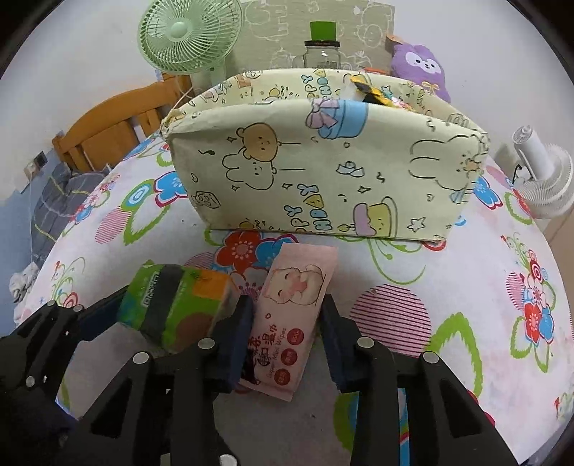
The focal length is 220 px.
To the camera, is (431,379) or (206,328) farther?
(206,328)

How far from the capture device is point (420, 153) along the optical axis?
9.4cm

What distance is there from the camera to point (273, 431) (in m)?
0.087

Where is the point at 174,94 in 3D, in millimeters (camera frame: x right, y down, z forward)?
(-324, -444, 477)

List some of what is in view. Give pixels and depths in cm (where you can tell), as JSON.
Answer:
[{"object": "yellow cartoon-print fabric bin", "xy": [323, 172], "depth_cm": 11.6}, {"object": "white fan", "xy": [545, 179]}]

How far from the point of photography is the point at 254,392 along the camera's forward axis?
102 millimetres

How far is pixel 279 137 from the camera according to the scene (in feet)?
0.330

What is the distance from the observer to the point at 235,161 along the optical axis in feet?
0.376

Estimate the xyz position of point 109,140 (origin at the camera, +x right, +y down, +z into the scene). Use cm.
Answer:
(-71.7, -43.1, 61.3)

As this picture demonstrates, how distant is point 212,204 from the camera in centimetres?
14.3

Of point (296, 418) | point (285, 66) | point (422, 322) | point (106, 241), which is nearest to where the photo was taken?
point (296, 418)

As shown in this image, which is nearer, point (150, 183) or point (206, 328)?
point (206, 328)

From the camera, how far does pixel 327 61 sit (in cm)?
31.6

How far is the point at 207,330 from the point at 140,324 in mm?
46

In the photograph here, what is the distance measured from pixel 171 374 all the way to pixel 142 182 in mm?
275

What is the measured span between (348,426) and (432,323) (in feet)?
0.270

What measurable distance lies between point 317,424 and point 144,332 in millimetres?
110

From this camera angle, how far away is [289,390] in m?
0.093
